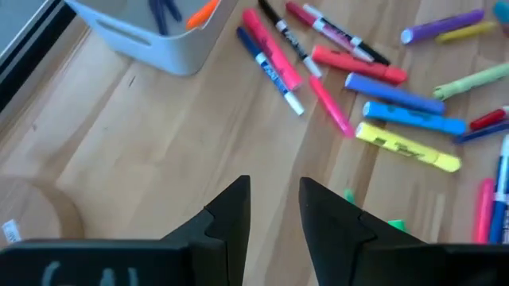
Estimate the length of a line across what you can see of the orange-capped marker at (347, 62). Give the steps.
True size ≈ 12.0 cm
Edges: (312, 52), (406, 79)
Size in the image = √((406 - 312)² + (79 - 52)²) = 98 px
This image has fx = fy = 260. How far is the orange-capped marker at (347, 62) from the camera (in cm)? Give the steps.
Depth = focal length × true size / size in the image = 260 × 12.0 / 98 = 31.8 cm
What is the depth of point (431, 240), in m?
0.28
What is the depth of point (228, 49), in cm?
32.2
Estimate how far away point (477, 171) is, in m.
0.30
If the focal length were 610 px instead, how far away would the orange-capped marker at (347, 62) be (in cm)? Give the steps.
Depth = focal length × true size / size in the image = 610 × 12.0 / 98 = 74.7 cm
